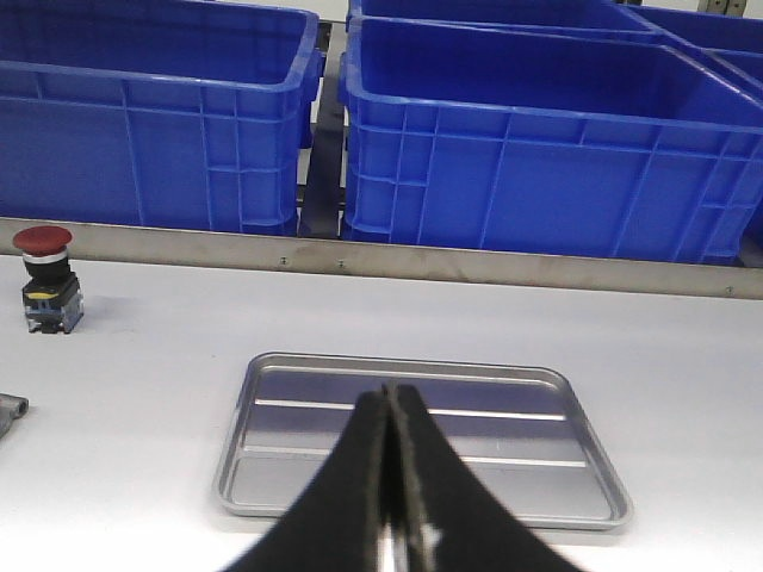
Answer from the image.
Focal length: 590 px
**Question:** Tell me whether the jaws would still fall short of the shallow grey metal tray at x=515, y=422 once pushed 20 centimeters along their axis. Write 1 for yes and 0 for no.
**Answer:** 1

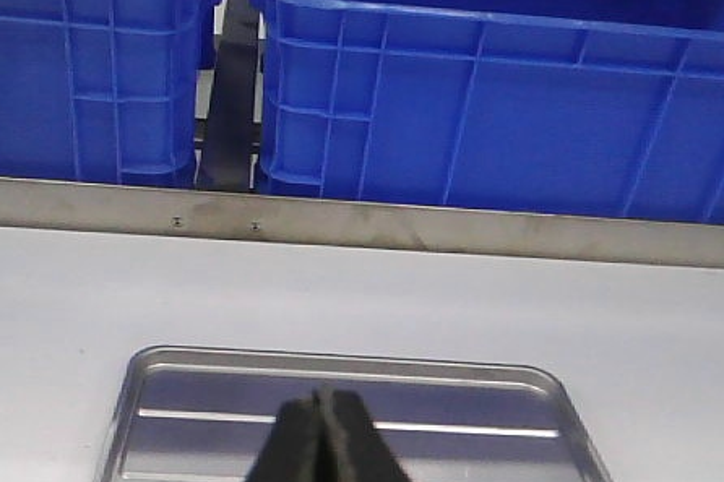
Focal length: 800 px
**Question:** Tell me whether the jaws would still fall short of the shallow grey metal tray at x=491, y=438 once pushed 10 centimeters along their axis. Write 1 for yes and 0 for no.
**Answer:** 1

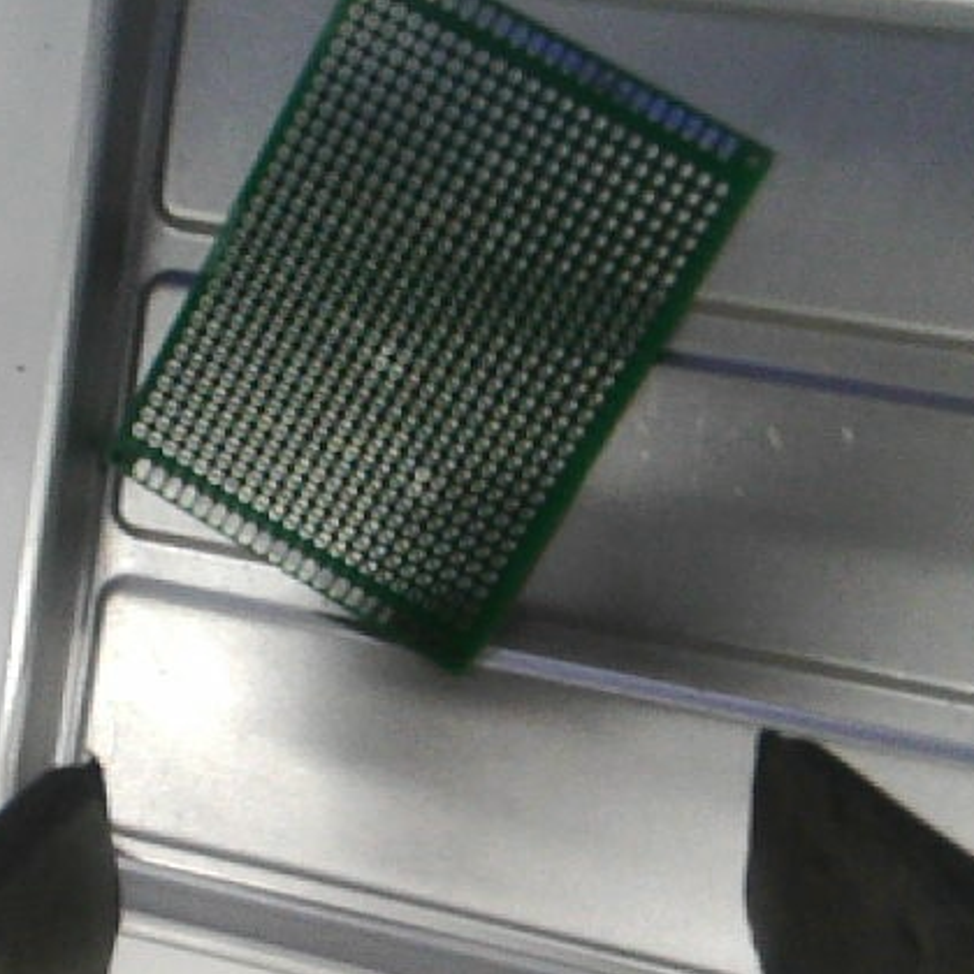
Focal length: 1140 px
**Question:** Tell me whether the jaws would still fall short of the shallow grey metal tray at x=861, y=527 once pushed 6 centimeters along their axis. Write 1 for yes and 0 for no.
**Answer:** 0

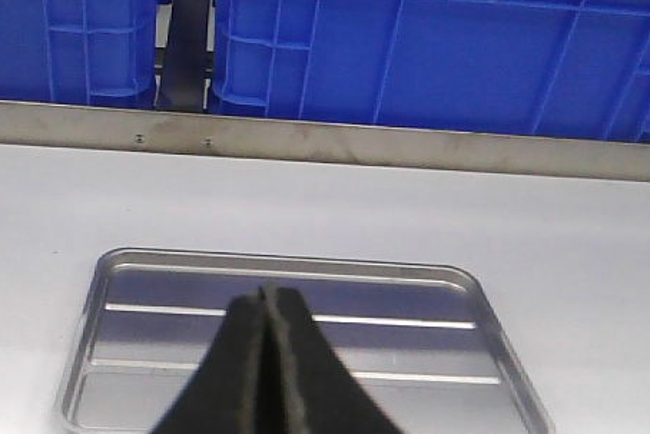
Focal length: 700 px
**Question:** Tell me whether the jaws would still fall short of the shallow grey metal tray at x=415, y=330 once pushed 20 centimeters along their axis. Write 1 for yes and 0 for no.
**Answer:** 1

